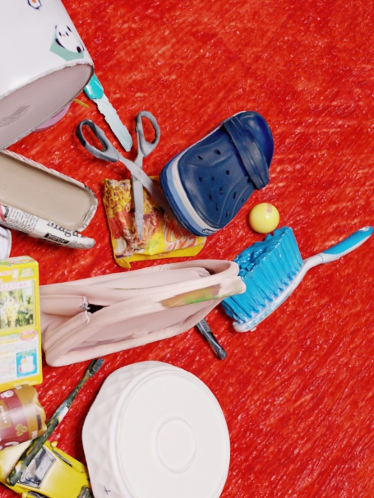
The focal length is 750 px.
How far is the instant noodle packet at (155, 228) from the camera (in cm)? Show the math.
Edges: (110, 236), (206, 237)
Actual span parallel to the image plane: about 11.7 cm
Span in the image = sqrt((206 - 110)^2 + (237 - 236)^2) = 96 px
Distance = focal length * actual span / span in the image = 750 * 11.7 / 96 = 91.4 cm
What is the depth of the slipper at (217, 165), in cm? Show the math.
Edges: (172, 211), (273, 138)
Actual span parallel to the image plane: about 15.1 cm
Span in the image = sqrt((273 - 172)^2 + (211 - 138)^2) = 125 px
Distance = focal length * actual span / span in the image = 750 * 15.1 / 125 = 90.6 cm
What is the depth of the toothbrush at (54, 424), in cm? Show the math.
Edges: (99, 358), (8, 485)
Actual span parallel to the image plane: about 17.0 cm
Span in the image = sqrt((99 - 8)^2 + (485 - 358)^2) = 156 px
Distance = focal length * actual span / span in the image = 750 * 17.0 / 156 = 81.7 cm
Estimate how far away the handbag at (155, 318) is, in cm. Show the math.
Edges: (40, 326), (245, 290)
Actual span parallel to the image plane: about 21.7 cm
Span in the image = sqrt((245 - 40)^2 + (326 - 290)^2) = 208 px
Distance = focal length * actual span / span in the image = 750 * 21.7 / 208 = 78.2 cm
